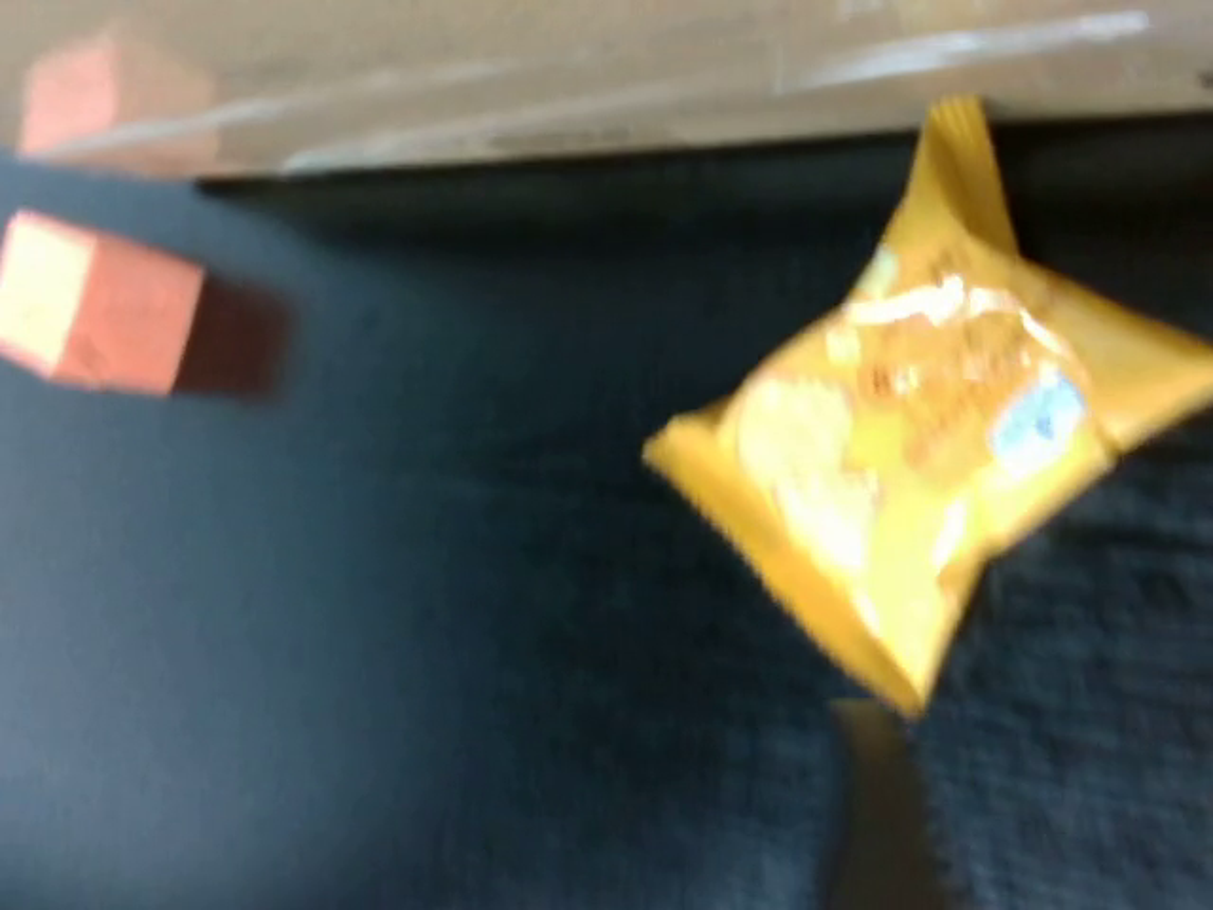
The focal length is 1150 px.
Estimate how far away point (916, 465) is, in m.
0.213
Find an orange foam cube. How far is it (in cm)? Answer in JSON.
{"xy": [99, 304], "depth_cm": 31.8}
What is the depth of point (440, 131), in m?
0.238
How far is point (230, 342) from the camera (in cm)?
31.5
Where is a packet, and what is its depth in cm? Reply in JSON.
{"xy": [944, 408], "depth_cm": 21.0}
